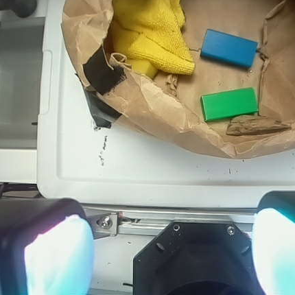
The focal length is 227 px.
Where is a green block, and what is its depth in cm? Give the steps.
Position in the image: (230, 103)
Edges: (203, 109), (256, 99)
Size in the image = sqrt((256 - 203)^2 + (109 - 99)^2) = 54 px
True size: about 6.2 cm
Distance = focal length * true size / size in the image = 227 * 6.2 / 54 = 26.1 cm
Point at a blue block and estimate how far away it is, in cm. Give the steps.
Position in the image: (230, 48)
Edges: (203, 42), (254, 55)
Size in the image = sqrt((254 - 203)^2 + (55 - 42)^2) = 53 px
True size: about 6.0 cm
Distance = focal length * true size / size in the image = 227 * 6.0 / 53 = 25.7 cm
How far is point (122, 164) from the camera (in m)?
0.270
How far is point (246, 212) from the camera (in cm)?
25.8
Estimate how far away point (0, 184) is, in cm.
29.6
